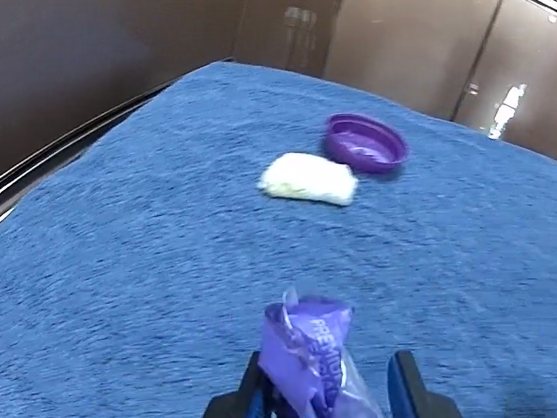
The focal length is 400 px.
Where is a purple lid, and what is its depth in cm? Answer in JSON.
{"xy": [362, 150], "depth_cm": 37.7}
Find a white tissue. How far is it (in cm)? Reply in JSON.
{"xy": [297, 174], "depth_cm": 31.2}
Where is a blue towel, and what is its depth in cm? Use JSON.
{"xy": [92, 325], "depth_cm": 18.7}
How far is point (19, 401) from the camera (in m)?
0.142
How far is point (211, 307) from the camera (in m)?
0.218
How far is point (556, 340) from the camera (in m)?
0.267
